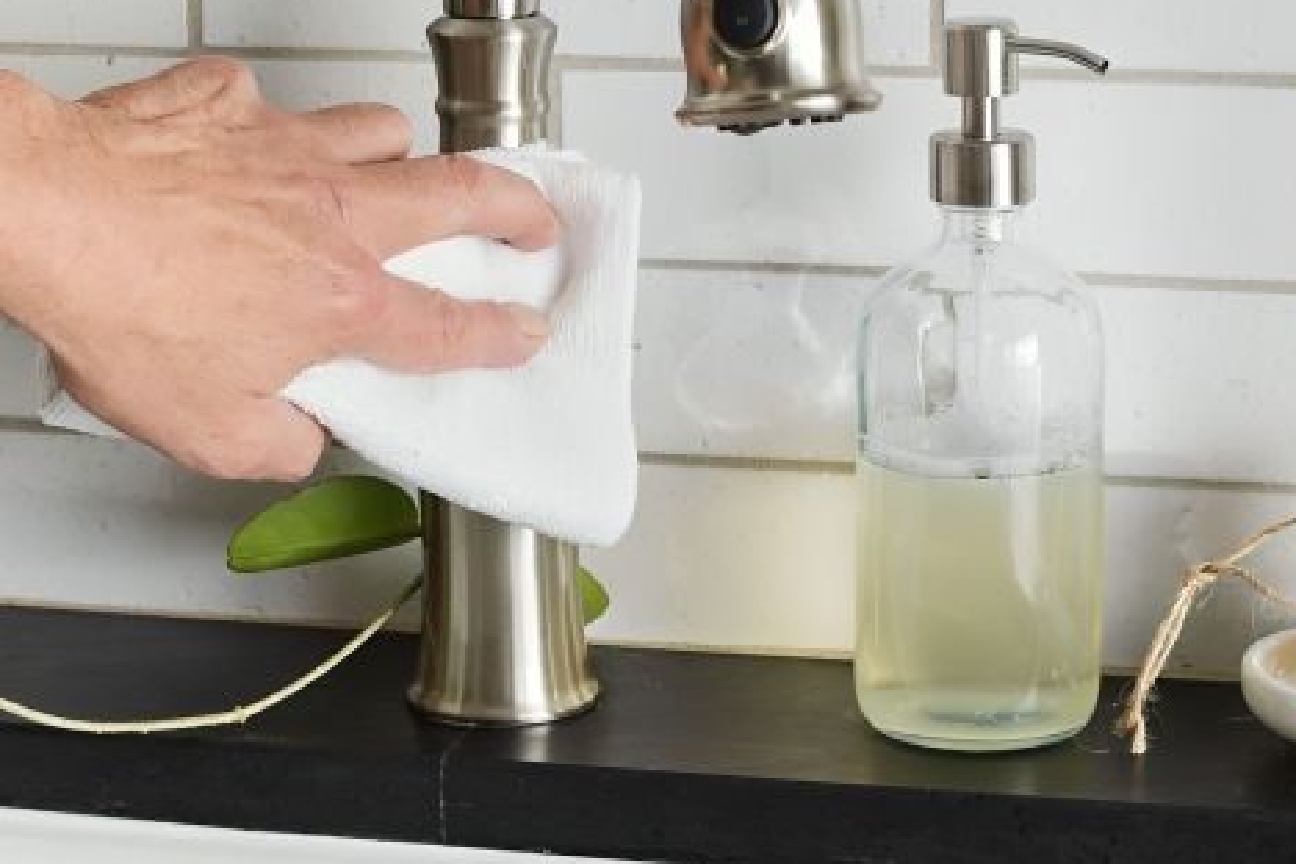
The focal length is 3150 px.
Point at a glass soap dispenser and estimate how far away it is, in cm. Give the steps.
Pixel: (981, 450)
Edges: (976, 749), (987, 18)
Span in pixels = sqrt((987 - 976)**2 + (749 - 18)**2) = 731 px
Physical span ~ 22.5 cm
Depth = focal length * physical span / span in pixels = 3150 * 22.5 / 731 = 97.0 cm
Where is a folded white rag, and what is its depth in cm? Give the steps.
Pixel: (502, 414)
Edges: (54, 425), (635, 303)
Span in pixels = sqrt((635 - 54)**2 + (425 - 303)**2) = 594 px
Physical span ~ 17.9 cm
Depth = focal length * physical span / span in pixels = 3150 * 17.9 / 594 = 94.9 cm
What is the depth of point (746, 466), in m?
1.050
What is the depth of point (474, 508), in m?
0.950
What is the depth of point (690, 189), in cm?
104.2
